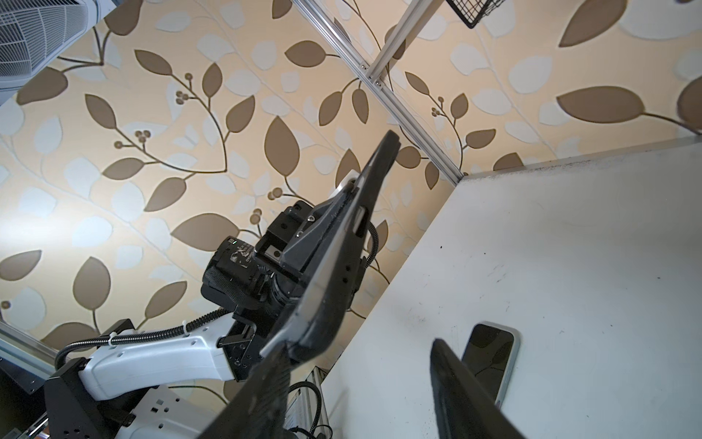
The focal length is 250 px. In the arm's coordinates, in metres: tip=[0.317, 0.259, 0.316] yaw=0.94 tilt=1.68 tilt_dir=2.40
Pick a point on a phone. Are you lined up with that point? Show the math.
Phone: pixel (488, 359)
Going straight down, the gripper lands at: (357, 354)
Offset right in the image ~ -0.023 m (measured parallel to the ground, though from here the point appears right of the landing spot)
Offset up in the image ~ 0.208 m (measured parallel to the ground, though from here the point appears below the landing spot)
Image right, in the arm's axes = (cos(yaw), sin(yaw)) = (cos(0.94), sin(0.94)) = (0.590, 0.808)
Image up, in the arm's axes = (-sin(yaw), cos(yaw)) = (-0.808, 0.590)
Move = offset right * image right + offset up * image up = -0.023 * (0.590, 0.808) + 0.208 * (-0.808, 0.590) = (-0.182, 0.104) m
Target = tip + move = (0.317, 0.259) + (-0.182, 0.104) = (0.135, 0.363) m
Distance to move = sqrt((-0.182)**2 + 0.104**2) = 0.210 m
Lined up (within 0.02 m)? 0.210 >= 0.02, so no
